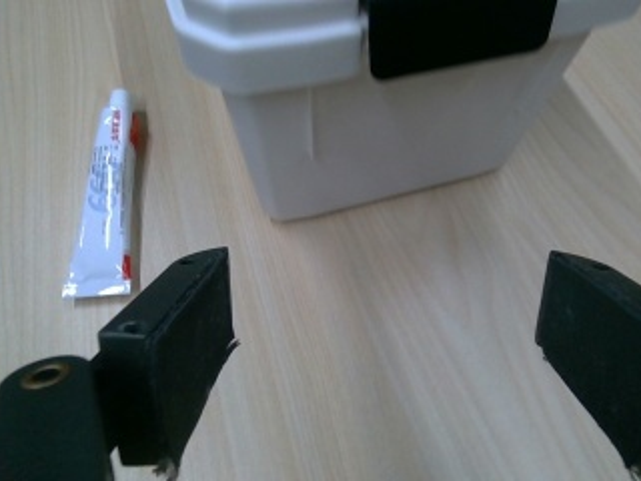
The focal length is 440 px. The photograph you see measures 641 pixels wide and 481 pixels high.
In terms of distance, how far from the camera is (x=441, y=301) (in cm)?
23.6

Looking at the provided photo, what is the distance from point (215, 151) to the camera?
0.929ft

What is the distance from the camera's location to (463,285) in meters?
0.24

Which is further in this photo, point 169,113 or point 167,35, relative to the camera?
point 167,35

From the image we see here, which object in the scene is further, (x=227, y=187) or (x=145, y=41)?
(x=145, y=41)

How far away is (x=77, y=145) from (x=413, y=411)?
0.26 m

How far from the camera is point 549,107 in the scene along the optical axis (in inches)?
11.72

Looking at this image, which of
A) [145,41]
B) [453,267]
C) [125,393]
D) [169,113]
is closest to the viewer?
[125,393]

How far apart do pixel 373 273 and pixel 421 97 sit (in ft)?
0.33

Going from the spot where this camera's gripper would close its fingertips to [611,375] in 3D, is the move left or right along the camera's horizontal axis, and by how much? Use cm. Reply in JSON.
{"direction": "right", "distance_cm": 3.7}

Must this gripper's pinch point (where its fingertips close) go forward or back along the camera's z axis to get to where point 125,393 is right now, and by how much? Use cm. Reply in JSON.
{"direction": "back", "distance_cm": 4.5}

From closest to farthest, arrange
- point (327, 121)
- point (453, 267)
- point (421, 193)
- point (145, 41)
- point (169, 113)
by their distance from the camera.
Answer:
1. point (327, 121)
2. point (453, 267)
3. point (421, 193)
4. point (169, 113)
5. point (145, 41)

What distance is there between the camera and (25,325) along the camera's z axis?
0.765ft

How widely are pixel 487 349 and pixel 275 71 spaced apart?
17.3 cm

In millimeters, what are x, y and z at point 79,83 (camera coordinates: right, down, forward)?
(-167, -110, 310)

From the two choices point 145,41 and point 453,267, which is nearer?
point 453,267

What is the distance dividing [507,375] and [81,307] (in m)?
0.23

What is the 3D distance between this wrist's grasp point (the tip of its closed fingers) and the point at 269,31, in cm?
7.7

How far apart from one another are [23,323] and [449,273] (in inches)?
9.04

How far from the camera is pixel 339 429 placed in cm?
20.8

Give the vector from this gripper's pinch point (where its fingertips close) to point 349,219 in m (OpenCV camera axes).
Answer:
(0.003, -0.019, 0.147)

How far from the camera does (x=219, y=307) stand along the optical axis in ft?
0.29

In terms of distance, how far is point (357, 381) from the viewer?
0.716ft

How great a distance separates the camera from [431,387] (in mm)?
216

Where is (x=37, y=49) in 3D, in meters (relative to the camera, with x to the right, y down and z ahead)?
(-0.205, -0.139, 0.324)

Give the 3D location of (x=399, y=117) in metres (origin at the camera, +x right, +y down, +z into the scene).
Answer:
(0.035, -0.054, 0.191)

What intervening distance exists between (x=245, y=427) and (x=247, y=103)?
0.15 meters
